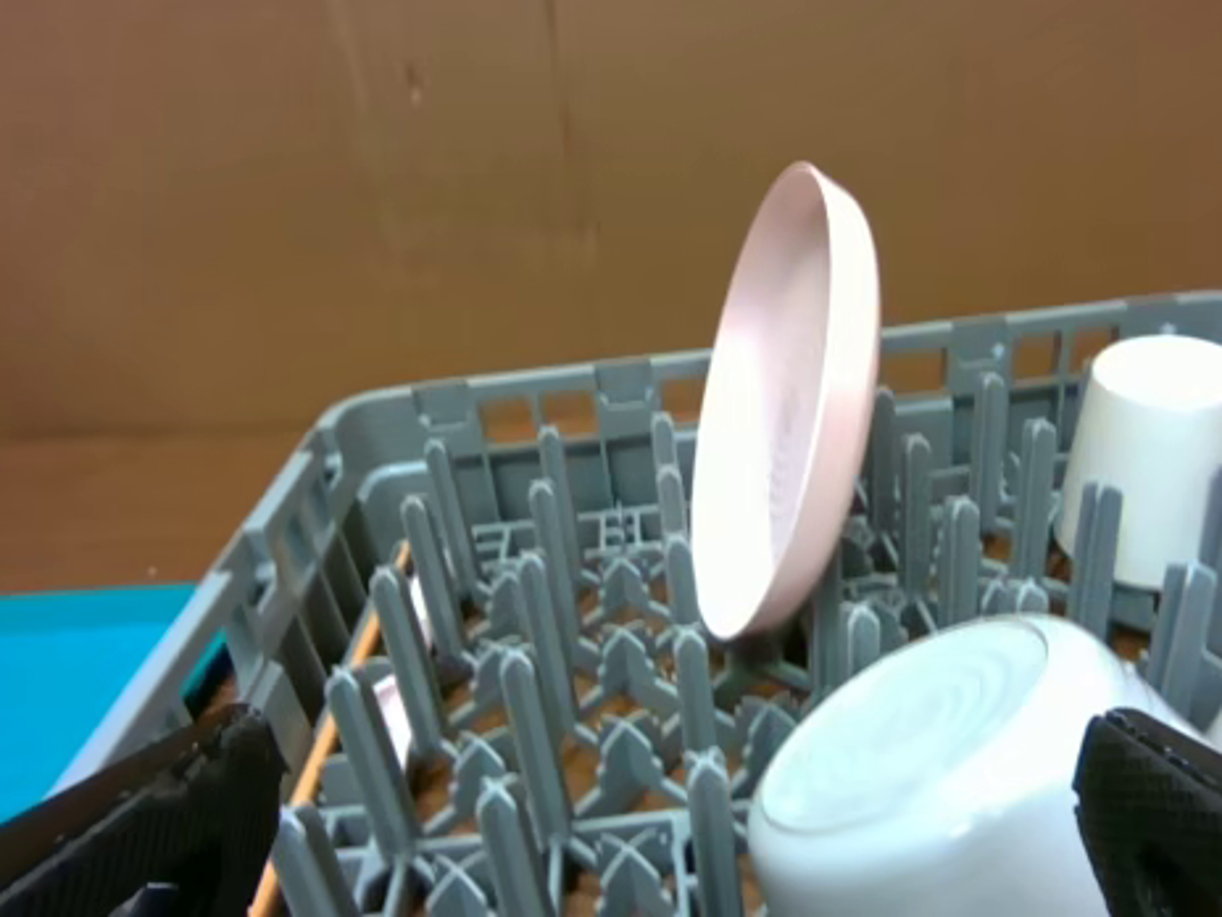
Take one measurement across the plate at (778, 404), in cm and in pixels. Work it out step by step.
Real size ≈ 15.5 cm
Edge pixels: (749, 633), (825, 175)
Size in the image = sqrt((825 - 749)^2 + (633 - 175)^2) = 464 px
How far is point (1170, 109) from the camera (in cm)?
52.4
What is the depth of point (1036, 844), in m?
0.157
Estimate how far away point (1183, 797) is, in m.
0.076
